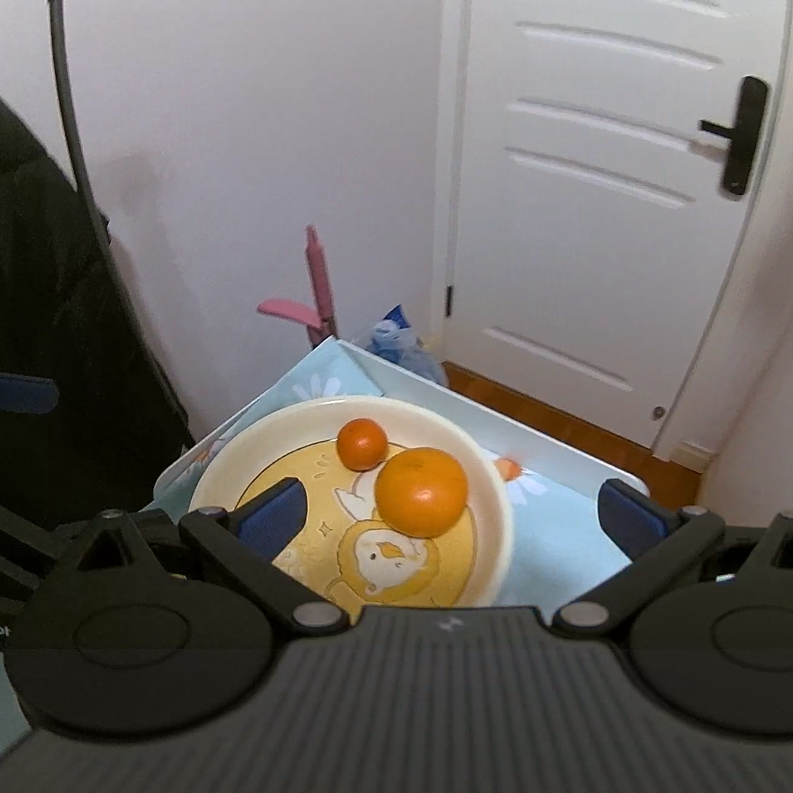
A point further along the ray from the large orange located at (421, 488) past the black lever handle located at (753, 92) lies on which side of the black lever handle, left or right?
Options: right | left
right
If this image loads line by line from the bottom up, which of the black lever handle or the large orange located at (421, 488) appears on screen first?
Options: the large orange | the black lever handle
the large orange
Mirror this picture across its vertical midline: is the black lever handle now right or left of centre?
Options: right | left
left
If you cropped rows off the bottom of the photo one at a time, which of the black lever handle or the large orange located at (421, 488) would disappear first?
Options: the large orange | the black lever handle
the large orange
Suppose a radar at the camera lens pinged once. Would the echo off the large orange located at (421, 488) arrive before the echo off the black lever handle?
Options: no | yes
yes
